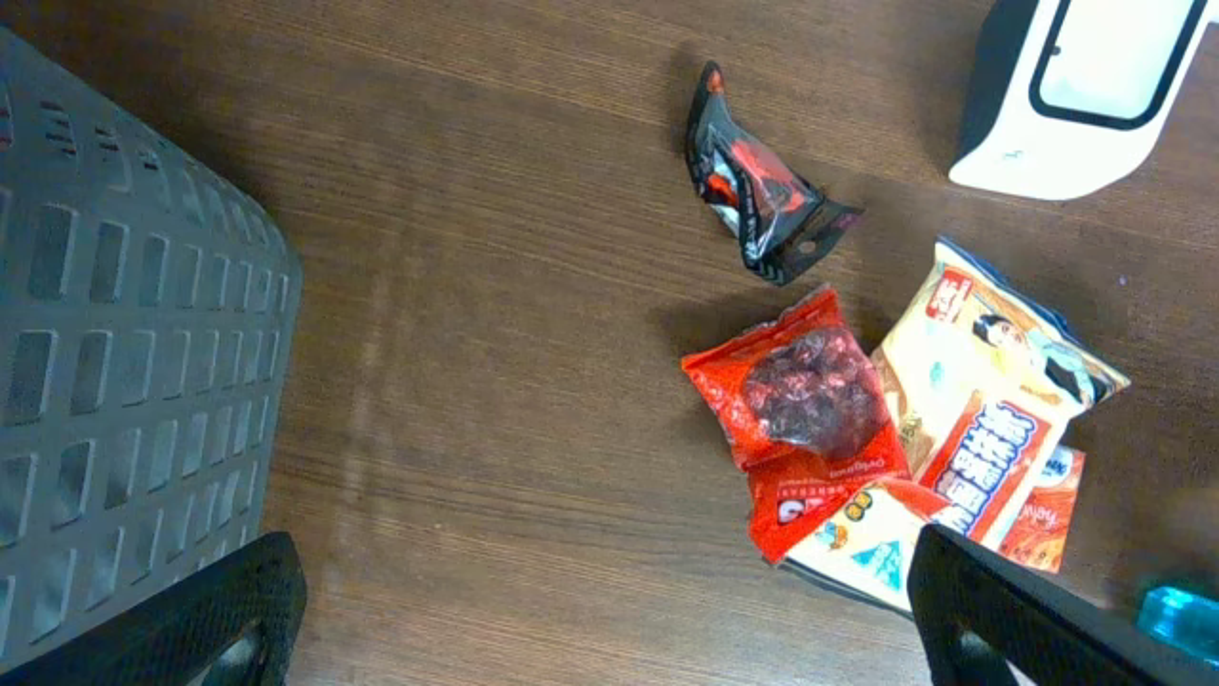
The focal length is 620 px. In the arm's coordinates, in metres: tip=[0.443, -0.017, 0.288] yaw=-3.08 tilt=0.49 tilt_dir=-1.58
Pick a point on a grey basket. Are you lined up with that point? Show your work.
Grey basket: pixel (149, 265)
Where the gripper would land: (592, 411)
Offset right in the picture: about -0.159 m
Offset up in the picture: about 0.065 m
Picture right, in the arm's axes = (cos(yaw), sin(yaw)) = (cos(-3.08), sin(-3.08)) = (-0.998, -0.062)
Picture up, in the arm's axes = (-sin(yaw), cos(yaw)) = (0.062, -0.998)
Move = offset right * picture right + offset up * picture up = -0.159 * (-0.998, -0.062) + 0.065 * (0.062, -0.998) = (0.163, -0.055) m
Target = tip + move = (0.443, -0.017) + (0.163, -0.055) = (0.606, -0.072) m
Distance to move = sqrt(0.163^2 + (-0.055)^2) = 0.172 m
Lined up (within 0.02 m)? 0.172 >= 0.02, so no
